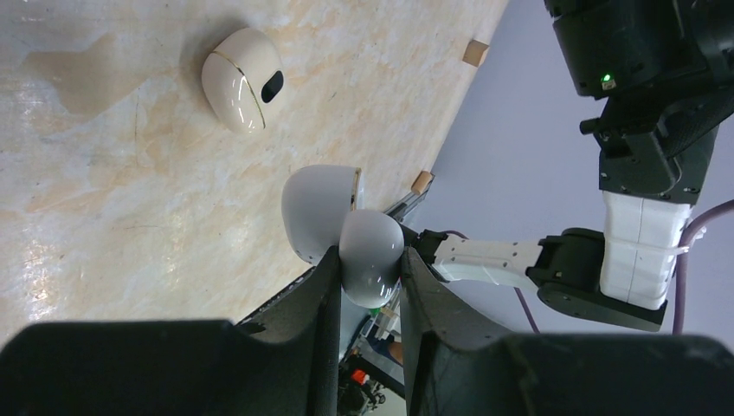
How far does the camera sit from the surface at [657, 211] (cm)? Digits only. 27.4
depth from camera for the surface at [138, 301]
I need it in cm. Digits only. 22.4
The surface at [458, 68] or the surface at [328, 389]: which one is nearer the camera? surface at [328, 389]
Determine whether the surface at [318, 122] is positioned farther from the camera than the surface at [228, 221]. Yes
